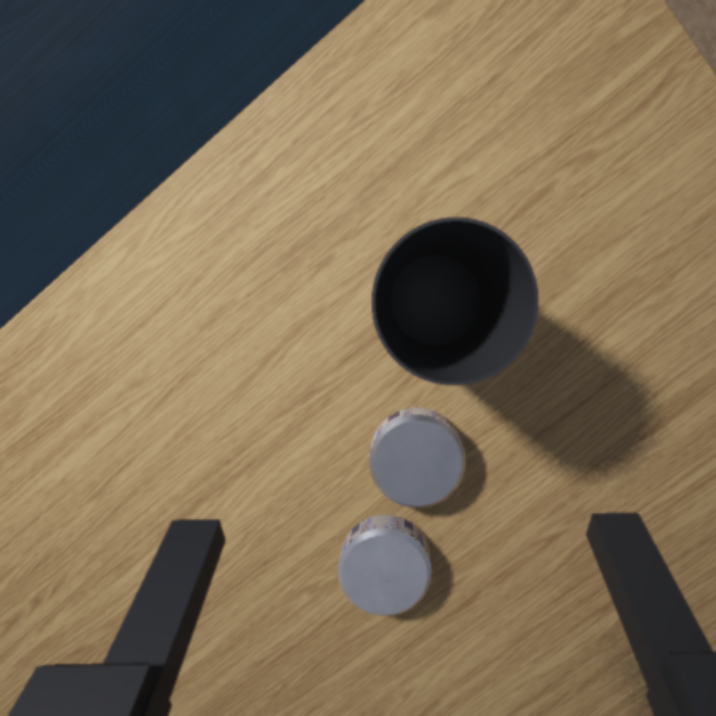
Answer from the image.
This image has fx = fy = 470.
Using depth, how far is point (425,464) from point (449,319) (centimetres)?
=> ~12.9 cm
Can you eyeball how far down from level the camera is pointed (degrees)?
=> ~81 deg
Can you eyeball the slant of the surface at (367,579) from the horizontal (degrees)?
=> ~0 deg
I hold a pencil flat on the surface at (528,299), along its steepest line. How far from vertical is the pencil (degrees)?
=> ~2 deg
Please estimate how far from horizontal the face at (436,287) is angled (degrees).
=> ~0 deg
